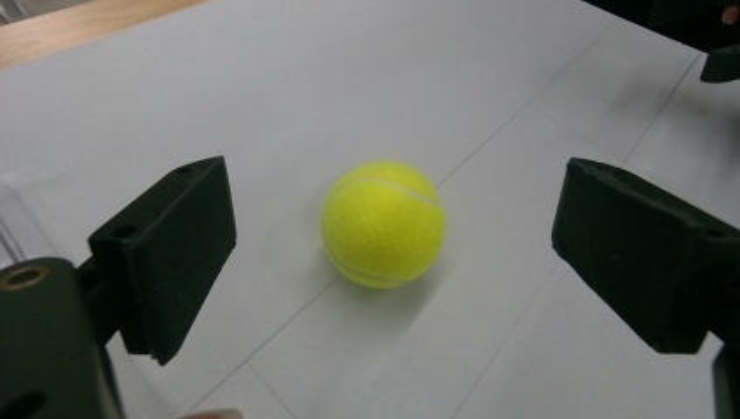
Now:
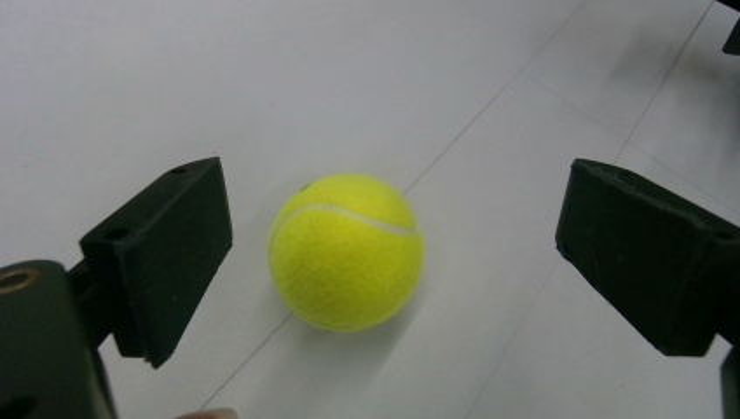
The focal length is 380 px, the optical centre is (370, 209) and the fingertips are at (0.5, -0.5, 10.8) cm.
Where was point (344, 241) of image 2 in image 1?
[384, 201]
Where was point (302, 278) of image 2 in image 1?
[351, 231]
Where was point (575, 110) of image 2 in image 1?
[577, 135]
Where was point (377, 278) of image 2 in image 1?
[410, 232]
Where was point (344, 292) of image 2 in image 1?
[383, 242]
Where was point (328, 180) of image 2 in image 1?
[372, 163]
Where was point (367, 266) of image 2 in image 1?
[402, 221]
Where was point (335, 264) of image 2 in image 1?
[378, 219]
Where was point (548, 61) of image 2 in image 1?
[553, 97]
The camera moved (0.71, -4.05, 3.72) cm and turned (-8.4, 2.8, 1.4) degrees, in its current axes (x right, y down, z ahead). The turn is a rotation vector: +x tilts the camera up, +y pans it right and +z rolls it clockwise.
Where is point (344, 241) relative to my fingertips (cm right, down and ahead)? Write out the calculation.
Same point in image 1: (384, 201)
Lens distortion: small
With the camera's turn undone = (384, 201) rotated by (8.4, -2.8, -1.4) degrees = (365, 145)
Shift in y = 145 - 241 = -96 px
Pixels from centre = 145 - 209 = -64 px
Depth = (focal length * move down - pixels from centre * move ahead) / shift = (380 * (-4.05) - (-64) * 3.72) / (-96) = (-1539 - (-238.08)) / (-96) = -1300.92 / (-96) = 13.6 cm
Right of the camera = (x - centre x) * depth / focal length = (344 - 370) * 13.6 / 380 = -0.9 cm
Down from the camera = (y - centre y) * depth / focal length = (241 - 209) * 13.6 / 380 = 1.1 cm
From the fingertips = (right, down, depth) - fingertips = (-0.9, 1.1, 13.6) - (0.5, -0.5, 10.8) = (-1.4, 1.6, 2.8) cm
Would closing now pinch that exact spot? no
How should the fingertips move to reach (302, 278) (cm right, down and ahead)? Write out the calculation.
Same point in image 1: (351, 231)
Lens distortion: small
With the camera's turn undone = (351, 231) rotated by (8.4, -2.8, -1.4) degrees = (332, 176)
Shift in y = 176 - 278 = -102 px
Pixels from centre = 176 - 209 = -33 px
Depth = (focal length * move down - pixels from centre * move ahead) / shift = (380 * (-4.05) - (-33) * 3.72) / (-102) = (-1539 - (-122.76)) / (-102) = -1416.24 / (-102) = 13.9 cm
Right of the camera = (x - centre x) * depth / focal length = (302 - 370) * 13.9 / 380 = -2.5 cm
Down from the camera = (y - centre y) * depth / focal length = (278 - 209) * 13.9 / 380 = 2.5 cm
From the fingertips = (right, down, depth) - fingertips = (-2.5, 2.5, 13.9) - (0.5, -0.5, 10.8) = (-3.0, 3.0, 3.1) cm
Would closing now pinch that exact spot? no
